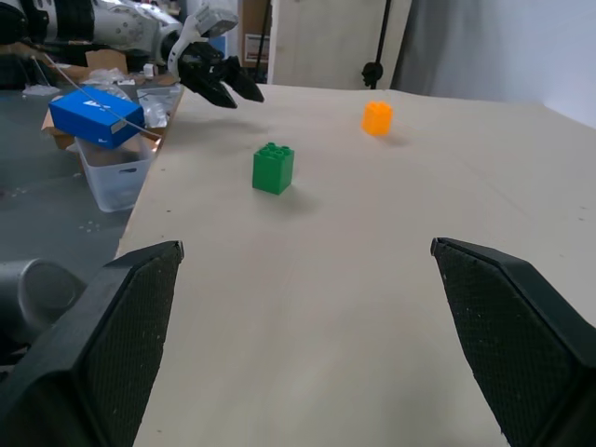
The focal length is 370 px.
Prompt: To tow the green block near 274,160 over to the orange block near 377,112, which way should the robot drag it, right or left?
Response: Right

Prompt: If a vertical crop line were drawn between the orange block near 377,112 and the green block near 274,160, which side, left or right, should you keep to retain the green block near 274,160?
Response: Left

